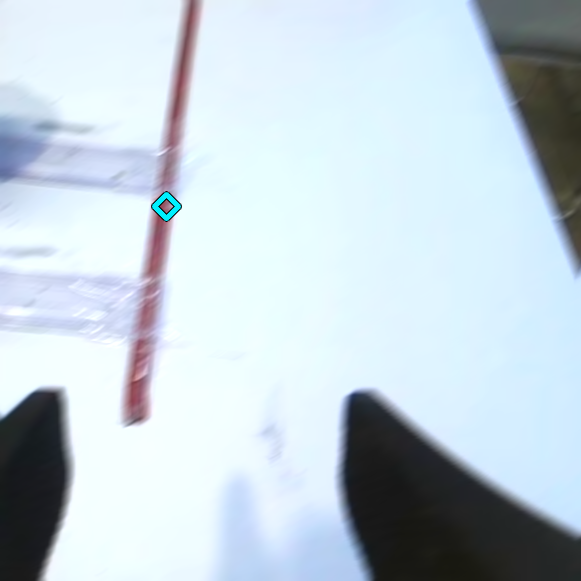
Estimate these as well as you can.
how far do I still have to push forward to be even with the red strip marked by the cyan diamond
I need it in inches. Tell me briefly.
Roughly 10.0 in.
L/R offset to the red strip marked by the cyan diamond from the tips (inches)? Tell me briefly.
Looks like 0.9 in to the left.
